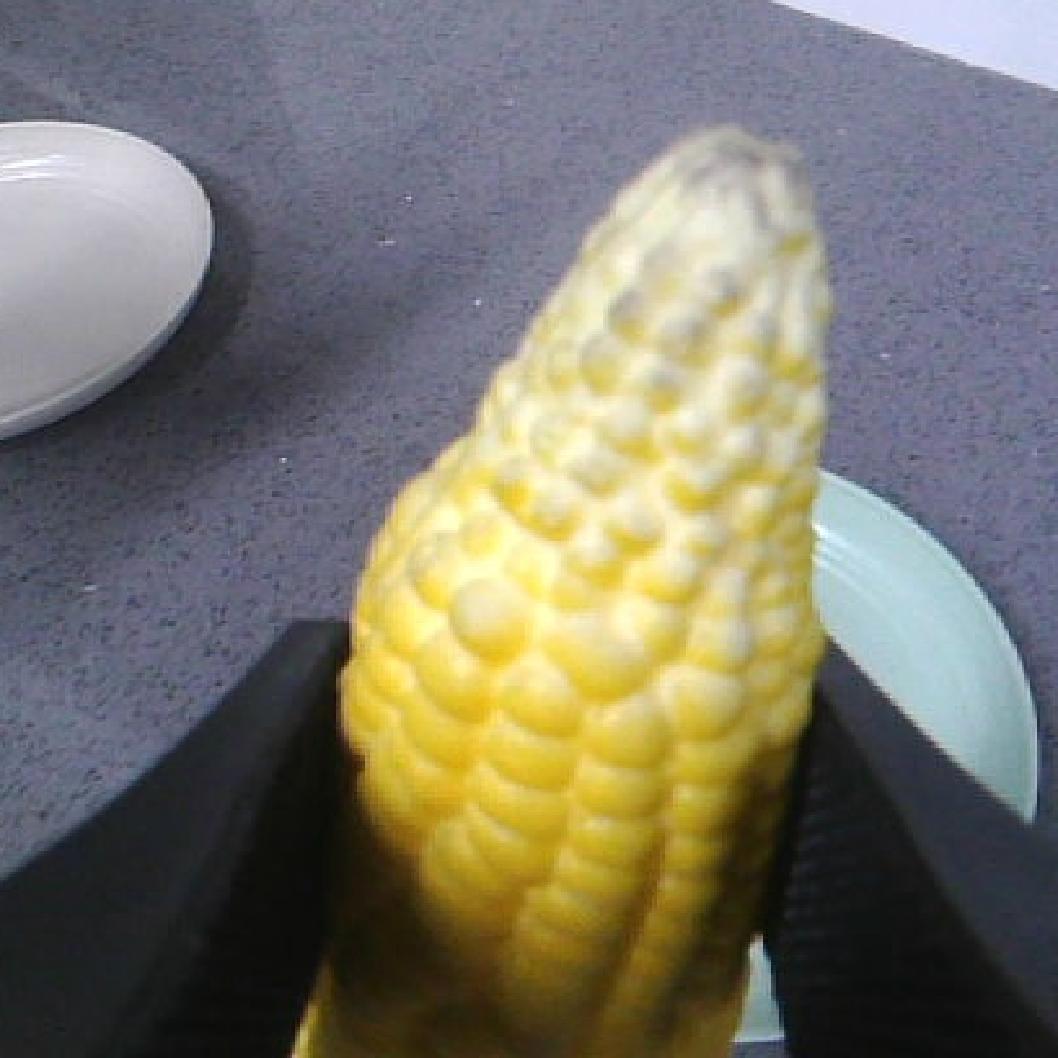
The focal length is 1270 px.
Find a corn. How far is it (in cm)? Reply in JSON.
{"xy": [580, 671], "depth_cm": 9.1}
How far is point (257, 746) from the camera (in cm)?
9.0
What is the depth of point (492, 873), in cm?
9.5
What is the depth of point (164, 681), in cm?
43.2
